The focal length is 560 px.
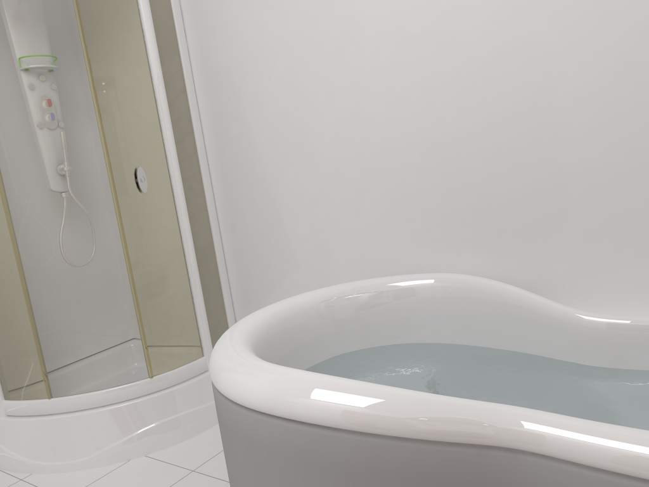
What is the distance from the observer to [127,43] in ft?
7.42

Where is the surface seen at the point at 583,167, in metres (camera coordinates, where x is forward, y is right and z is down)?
(1.70, 0.78, -0.23)

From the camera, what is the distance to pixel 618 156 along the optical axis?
164 centimetres

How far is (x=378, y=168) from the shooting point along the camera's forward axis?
6.92 feet

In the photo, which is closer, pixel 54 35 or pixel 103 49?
pixel 103 49

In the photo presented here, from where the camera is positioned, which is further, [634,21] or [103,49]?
[103,49]

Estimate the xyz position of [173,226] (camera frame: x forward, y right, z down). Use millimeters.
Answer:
(2416, -647, -75)

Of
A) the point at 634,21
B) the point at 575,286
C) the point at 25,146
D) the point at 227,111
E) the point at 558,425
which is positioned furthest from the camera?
the point at 25,146

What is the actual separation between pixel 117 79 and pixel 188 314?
102cm

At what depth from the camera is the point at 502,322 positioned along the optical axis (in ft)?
5.78

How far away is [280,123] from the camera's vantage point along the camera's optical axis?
233cm

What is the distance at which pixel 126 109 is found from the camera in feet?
7.39

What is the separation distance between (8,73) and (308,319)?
2.03 m

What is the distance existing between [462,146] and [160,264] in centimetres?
131

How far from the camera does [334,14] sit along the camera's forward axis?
208 centimetres

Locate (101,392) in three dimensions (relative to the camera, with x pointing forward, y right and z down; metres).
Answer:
(2.28, -0.91, 0.60)

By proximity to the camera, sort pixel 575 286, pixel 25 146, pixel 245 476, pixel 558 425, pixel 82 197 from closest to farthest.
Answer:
pixel 558 425
pixel 245 476
pixel 575 286
pixel 25 146
pixel 82 197

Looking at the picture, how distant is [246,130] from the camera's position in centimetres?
244

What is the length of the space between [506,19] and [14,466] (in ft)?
8.31

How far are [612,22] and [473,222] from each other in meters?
0.72

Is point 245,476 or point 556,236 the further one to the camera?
point 556,236

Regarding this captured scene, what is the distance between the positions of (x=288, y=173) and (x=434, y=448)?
1.50 metres

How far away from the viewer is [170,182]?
7.89ft
